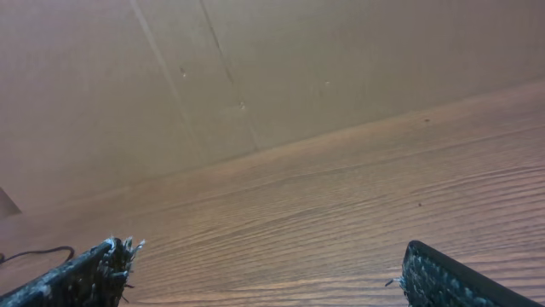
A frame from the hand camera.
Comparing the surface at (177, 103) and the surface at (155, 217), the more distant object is the surface at (177, 103).
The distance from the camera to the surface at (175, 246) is 44 centimeters.
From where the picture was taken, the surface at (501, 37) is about 50 centimeters away.
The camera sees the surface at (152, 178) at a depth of 75 centimeters.
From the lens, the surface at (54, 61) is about 64 centimeters away.
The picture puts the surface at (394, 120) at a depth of 57 centimeters.
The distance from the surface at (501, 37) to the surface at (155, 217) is 74 centimeters.
